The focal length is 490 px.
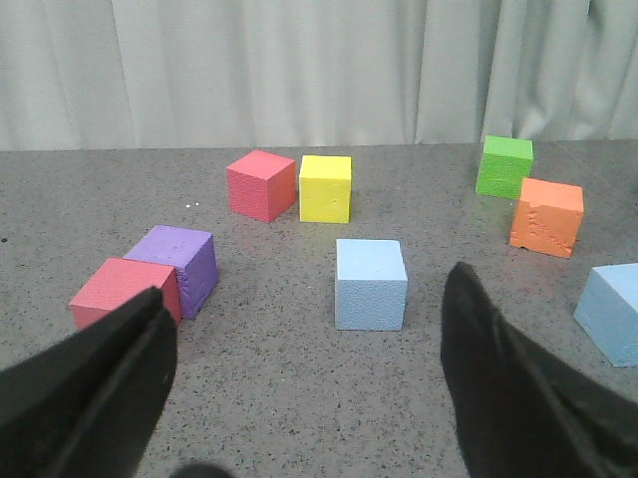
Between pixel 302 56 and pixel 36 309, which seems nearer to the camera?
pixel 36 309

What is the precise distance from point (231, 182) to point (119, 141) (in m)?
0.28

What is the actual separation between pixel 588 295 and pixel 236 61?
21.20 inches

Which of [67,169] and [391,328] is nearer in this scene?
[391,328]

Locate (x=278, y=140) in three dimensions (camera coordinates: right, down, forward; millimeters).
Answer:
(-66, -122, 782)

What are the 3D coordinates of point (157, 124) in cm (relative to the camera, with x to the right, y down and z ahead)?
(-24.8, -14.0, 74.9)

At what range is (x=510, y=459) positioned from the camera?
0.08m

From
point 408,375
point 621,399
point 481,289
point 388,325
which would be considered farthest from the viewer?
point 388,325

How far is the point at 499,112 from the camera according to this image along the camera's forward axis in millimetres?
779

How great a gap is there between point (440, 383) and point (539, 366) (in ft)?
1.11

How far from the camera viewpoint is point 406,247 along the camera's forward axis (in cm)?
55.2

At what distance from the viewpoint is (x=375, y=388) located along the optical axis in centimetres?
38.8

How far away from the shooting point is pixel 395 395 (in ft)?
1.26

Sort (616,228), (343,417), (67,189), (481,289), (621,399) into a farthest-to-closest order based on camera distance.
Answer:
(67,189)
(616,228)
(343,417)
(481,289)
(621,399)

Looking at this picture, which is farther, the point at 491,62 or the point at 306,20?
the point at 491,62

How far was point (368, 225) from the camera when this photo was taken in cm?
58.9

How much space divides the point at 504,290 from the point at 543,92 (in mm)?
426

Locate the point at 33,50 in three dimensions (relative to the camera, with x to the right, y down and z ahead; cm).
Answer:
(-39.7, -23.1, 68.3)

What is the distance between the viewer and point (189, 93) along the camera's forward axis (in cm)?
72.8

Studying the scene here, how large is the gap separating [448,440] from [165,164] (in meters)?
0.54

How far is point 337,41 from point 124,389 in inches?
26.84

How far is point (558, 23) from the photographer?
717 mm

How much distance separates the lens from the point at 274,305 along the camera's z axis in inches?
18.40
